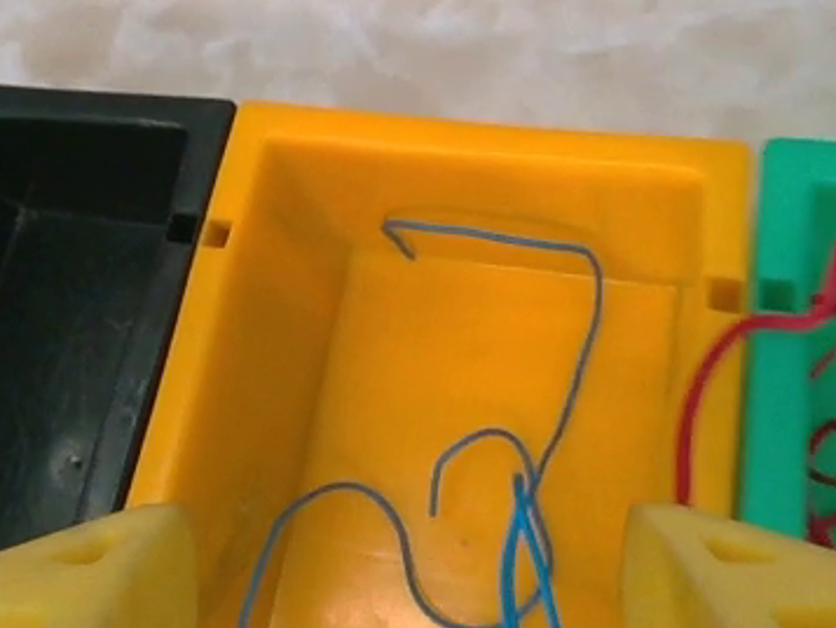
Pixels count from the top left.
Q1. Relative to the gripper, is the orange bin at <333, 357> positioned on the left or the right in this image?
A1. left

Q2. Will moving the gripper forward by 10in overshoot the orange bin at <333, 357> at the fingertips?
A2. yep

